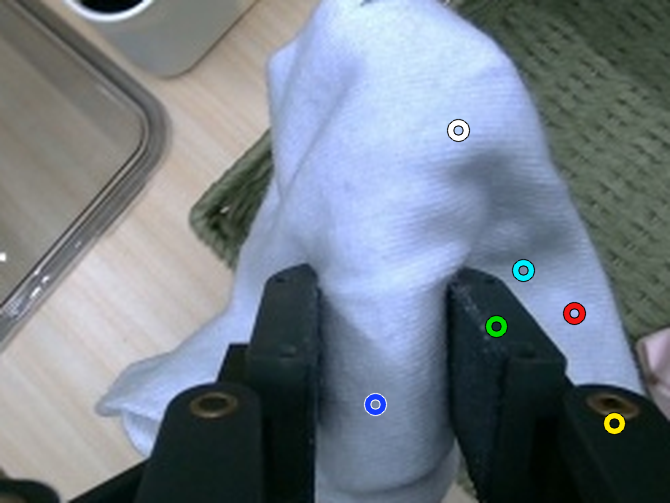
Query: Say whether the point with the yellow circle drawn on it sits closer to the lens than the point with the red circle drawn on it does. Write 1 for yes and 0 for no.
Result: 1
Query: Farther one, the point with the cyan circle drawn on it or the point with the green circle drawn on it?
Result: Looks like the point with the cyan circle drawn on it.
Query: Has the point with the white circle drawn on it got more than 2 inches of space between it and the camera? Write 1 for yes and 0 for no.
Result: 1
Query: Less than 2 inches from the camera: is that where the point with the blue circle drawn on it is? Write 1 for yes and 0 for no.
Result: 0
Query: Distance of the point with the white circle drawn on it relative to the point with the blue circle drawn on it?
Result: Around 1.8 inches.
